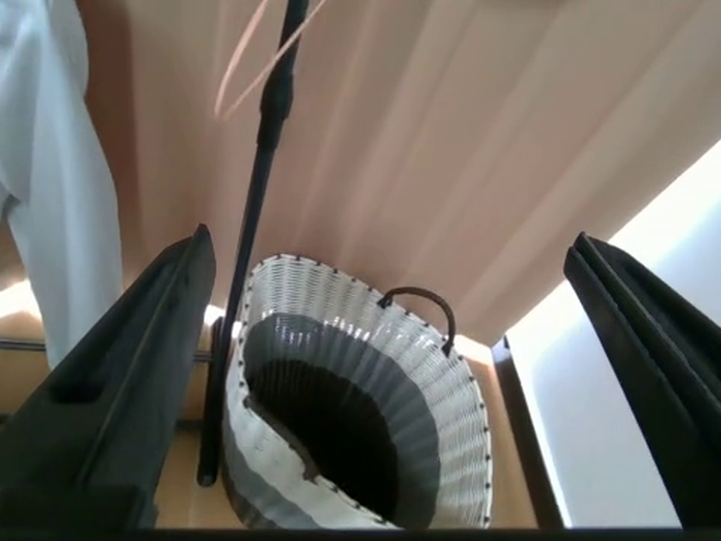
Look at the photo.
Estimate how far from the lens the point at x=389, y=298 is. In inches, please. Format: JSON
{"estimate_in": 34.3}
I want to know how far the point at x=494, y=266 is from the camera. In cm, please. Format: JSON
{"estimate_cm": 118.5}
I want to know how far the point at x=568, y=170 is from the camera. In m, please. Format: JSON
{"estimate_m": 0.949}
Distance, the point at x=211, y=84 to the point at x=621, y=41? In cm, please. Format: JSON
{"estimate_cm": 64.0}
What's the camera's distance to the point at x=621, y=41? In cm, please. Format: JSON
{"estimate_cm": 75.2}
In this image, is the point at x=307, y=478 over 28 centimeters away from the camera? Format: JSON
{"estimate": true}
